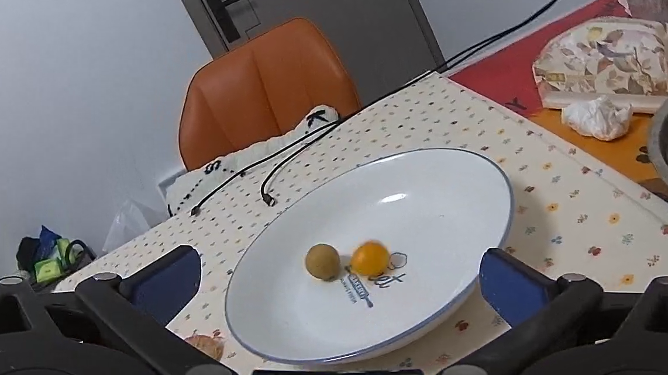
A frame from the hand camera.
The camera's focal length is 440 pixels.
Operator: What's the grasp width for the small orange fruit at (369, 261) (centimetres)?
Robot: 2.4 cm.
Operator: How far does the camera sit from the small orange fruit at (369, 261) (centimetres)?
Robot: 28.5 cm.
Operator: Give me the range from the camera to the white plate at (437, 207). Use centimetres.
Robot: 31.4 cm.
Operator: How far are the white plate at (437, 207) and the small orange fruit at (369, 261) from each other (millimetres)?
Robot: 68 mm.
